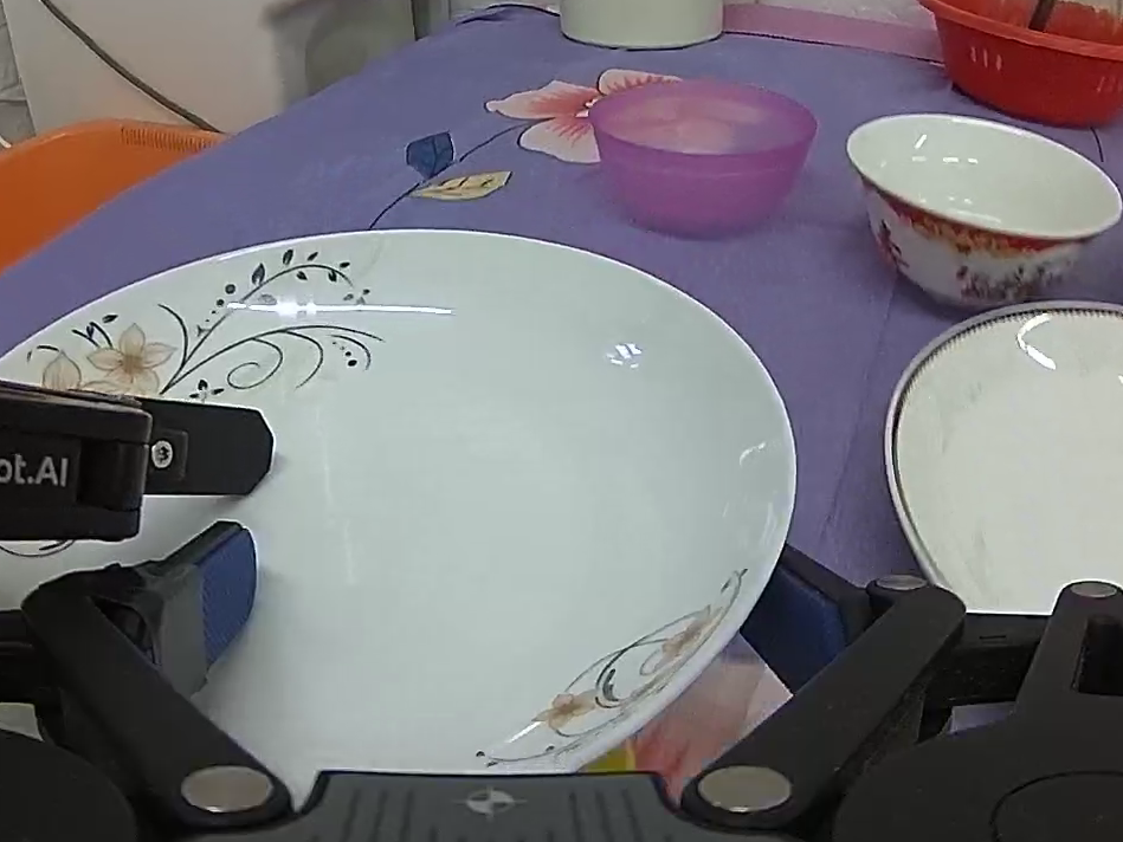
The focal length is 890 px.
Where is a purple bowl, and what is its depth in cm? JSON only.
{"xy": [694, 157], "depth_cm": 33.8}
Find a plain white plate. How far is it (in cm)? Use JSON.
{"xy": [1062, 446], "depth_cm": 22.6}
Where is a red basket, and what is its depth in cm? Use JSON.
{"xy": [1049, 78], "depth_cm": 45.4}
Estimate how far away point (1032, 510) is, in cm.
21.1
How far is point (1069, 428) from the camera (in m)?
0.23
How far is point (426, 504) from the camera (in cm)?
15.6
